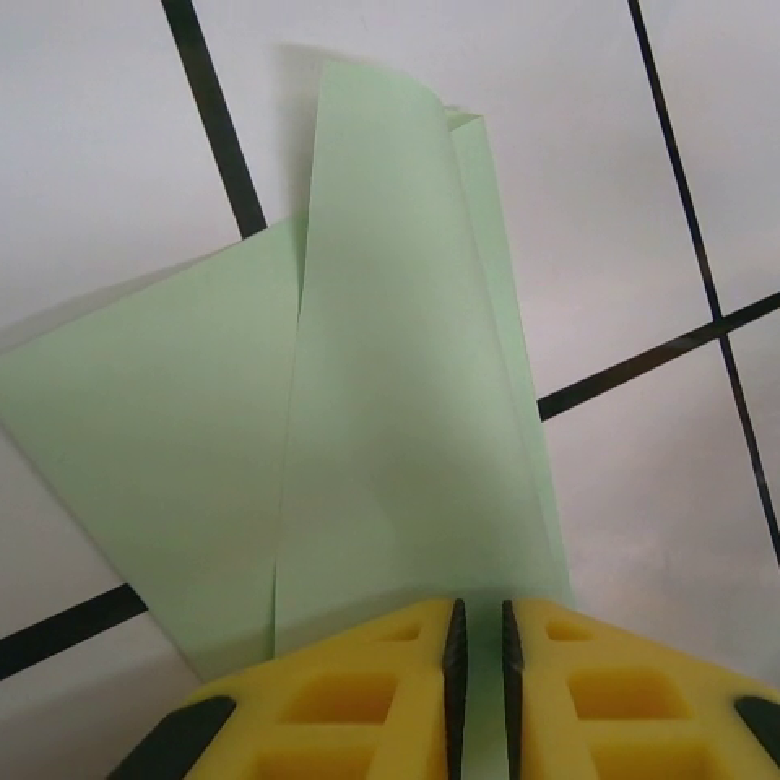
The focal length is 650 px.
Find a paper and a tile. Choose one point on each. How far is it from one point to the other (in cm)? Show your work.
Paper: at (288, 475), depth ≈ 8.6 cm
Tile: at (670, 553), depth ≈ 13.1 cm
Offset in the image plane ≈ 6.9 cm
Depth offset = 13.1 - 8.6 = 4.5 cm
Distance = √(offset in the image plane² + depth offset²) = √(6.9² + 4.5²) = 8.2 cm
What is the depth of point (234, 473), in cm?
8.2
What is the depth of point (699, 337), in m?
0.144
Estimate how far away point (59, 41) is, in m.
0.075
